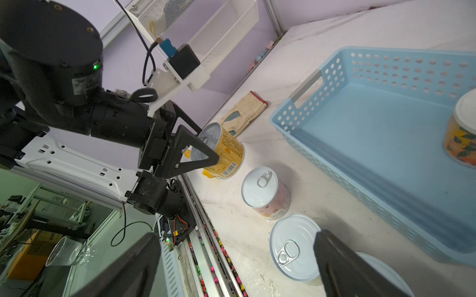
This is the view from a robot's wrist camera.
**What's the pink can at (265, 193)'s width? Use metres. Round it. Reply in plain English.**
I'd put it at 0.06m.

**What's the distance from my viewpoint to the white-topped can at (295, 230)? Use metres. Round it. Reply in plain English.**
Its depth is about 0.23m.

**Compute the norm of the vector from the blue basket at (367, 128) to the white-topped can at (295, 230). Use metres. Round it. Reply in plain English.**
It comes to 0.22m.

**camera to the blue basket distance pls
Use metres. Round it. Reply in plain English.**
About 0.31m.

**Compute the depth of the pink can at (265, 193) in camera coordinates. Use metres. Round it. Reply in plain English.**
I'd estimate 0.29m.

